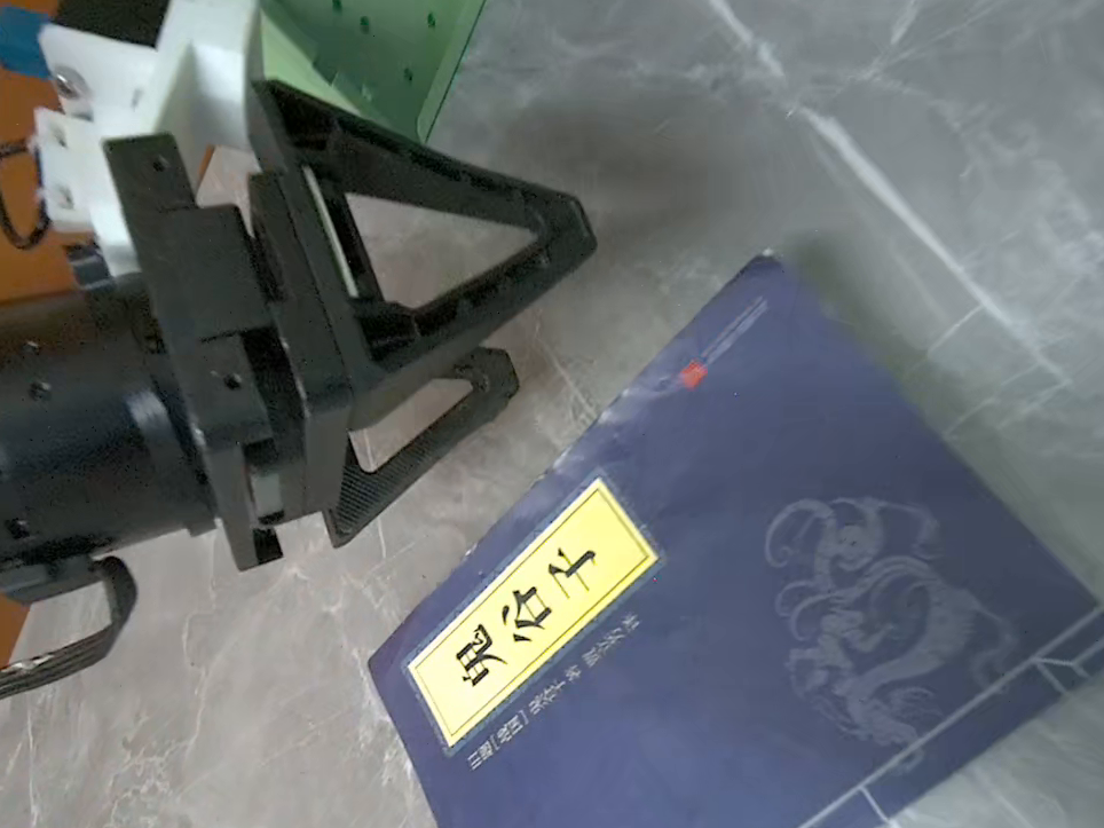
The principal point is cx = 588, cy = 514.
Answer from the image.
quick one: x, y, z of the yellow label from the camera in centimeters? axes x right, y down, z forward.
(0.5, 1.5, 24.4)

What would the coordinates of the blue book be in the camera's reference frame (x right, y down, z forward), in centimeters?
(5.3, 2.8, 21.4)

